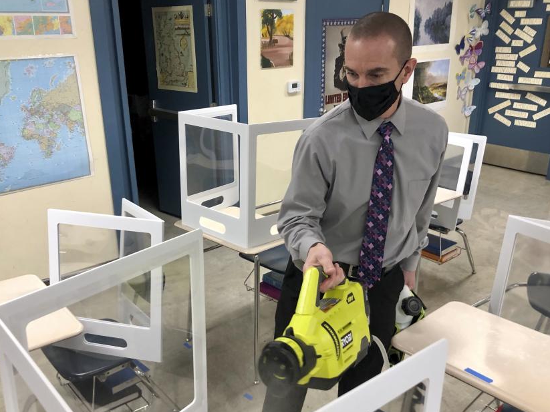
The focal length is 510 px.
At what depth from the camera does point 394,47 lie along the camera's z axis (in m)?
1.35

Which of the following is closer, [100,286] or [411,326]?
[100,286]

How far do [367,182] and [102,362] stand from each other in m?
1.12

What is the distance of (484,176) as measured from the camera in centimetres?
574

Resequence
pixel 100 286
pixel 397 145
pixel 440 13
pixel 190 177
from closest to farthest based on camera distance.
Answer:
pixel 100 286, pixel 397 145, pixel 190 177, pixel 440 13

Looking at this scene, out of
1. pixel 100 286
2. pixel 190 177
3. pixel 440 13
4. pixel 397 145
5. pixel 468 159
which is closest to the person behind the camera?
pixel 100 286

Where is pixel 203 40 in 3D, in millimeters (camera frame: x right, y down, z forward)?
(-531, -1230, 3791)

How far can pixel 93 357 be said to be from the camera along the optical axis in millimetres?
1792

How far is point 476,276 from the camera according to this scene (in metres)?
3.45

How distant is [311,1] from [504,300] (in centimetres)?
309

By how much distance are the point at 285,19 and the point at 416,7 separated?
1747mm

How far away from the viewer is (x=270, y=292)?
2.70 meters

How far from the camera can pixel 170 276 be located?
4.66ft

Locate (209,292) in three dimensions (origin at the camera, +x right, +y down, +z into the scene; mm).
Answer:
(-421, 558, 3246)

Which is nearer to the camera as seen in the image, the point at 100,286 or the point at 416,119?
the point at 100,286

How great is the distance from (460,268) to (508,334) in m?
2.12

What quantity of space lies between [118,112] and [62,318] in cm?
228

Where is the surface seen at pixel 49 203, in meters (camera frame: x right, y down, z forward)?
(-1.41, -0.01, 3.15)

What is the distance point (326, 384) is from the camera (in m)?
1.09

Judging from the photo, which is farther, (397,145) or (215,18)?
(215,18)

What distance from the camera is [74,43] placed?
305cm

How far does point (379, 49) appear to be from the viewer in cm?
134

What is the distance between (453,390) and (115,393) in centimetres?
157
